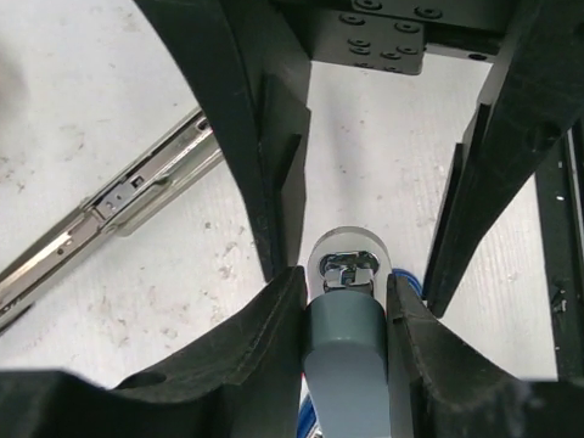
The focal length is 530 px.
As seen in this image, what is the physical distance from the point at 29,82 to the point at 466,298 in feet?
1.055

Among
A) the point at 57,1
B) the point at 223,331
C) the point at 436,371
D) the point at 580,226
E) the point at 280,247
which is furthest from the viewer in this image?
the point at 57,1

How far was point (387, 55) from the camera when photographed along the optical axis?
0.531 ft

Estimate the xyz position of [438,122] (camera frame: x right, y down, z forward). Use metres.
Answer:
(0.099, -0.065, 0.344)

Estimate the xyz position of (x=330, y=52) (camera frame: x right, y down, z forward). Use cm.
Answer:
(1.3, -5.4, 17.2)

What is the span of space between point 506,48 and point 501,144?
0.074 ft

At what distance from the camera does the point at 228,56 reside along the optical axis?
0.120 meters

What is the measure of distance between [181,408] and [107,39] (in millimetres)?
354

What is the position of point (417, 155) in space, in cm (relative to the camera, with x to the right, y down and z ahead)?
(8.5, -4.3, 34.6)

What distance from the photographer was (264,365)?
0.083m

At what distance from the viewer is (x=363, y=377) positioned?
13.4 cm

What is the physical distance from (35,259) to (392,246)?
224 millimetres

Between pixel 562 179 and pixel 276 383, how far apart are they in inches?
12.50

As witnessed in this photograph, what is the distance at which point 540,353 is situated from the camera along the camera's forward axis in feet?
1.131

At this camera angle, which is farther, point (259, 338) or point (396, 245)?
point (396, 245)

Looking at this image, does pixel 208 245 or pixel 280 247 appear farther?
pixel 208 245

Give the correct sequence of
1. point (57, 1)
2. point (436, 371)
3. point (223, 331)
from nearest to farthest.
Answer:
point (436, 371)
point (223, 331)
point (57, 1)

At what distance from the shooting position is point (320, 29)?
0.153m

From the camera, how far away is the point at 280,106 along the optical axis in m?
0.149

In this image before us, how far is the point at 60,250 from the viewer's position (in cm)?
34.5

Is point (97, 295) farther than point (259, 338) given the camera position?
Yes

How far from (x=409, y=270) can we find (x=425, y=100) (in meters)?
0.115

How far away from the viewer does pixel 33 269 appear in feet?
1.137
